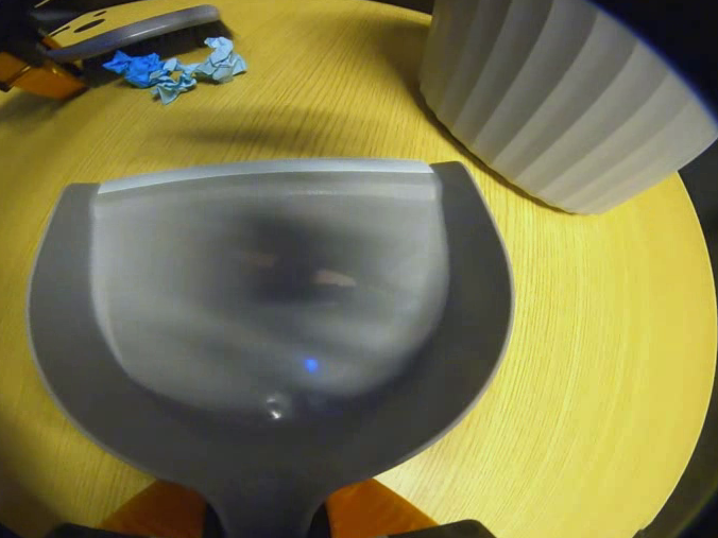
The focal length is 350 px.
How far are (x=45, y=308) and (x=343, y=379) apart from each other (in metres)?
0.141

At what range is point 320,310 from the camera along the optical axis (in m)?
0.151

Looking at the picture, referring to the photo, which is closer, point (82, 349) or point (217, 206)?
point (82, 349)

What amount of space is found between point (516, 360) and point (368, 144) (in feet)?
0.510

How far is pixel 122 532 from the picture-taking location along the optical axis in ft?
0.158

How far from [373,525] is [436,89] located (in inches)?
9.57

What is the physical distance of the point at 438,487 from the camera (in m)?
0.132

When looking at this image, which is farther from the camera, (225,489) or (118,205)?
(118,205)

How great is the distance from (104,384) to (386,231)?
0.154m

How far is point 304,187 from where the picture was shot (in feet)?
0.533

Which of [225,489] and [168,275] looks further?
[168,275]

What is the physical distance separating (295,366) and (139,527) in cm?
9.8

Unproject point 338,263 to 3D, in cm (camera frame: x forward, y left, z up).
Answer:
(15.9, 0.9, 0.3)

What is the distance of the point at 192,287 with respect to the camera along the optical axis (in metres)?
0.143

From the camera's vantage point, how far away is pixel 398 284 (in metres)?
0.162

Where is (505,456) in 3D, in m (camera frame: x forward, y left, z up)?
(0.144, -0.087, -0.105)

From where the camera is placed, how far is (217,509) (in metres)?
0.074

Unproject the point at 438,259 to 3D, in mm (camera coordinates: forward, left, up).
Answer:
(170, -41, 6)

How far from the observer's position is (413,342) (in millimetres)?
155

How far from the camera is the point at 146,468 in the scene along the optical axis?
0.081 metres

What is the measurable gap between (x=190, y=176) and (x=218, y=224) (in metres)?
0.032
